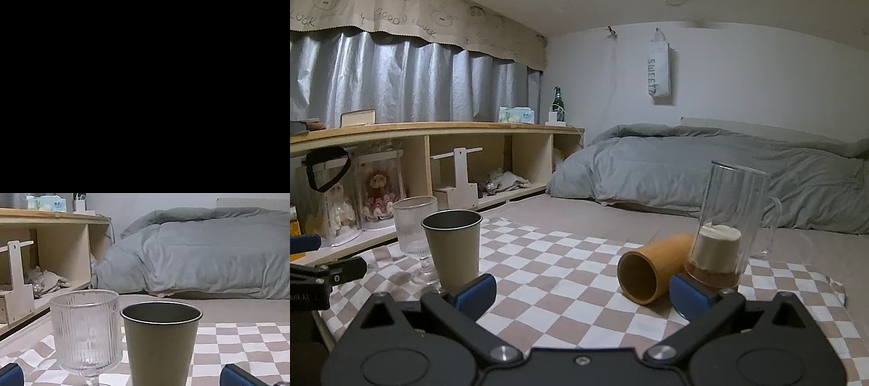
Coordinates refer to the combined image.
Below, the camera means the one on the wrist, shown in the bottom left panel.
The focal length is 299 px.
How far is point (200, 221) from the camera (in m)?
1.345
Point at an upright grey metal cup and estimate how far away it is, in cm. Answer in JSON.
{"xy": [161, 357], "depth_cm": 28.2}
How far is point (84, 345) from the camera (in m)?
0.288
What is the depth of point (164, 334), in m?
0.273
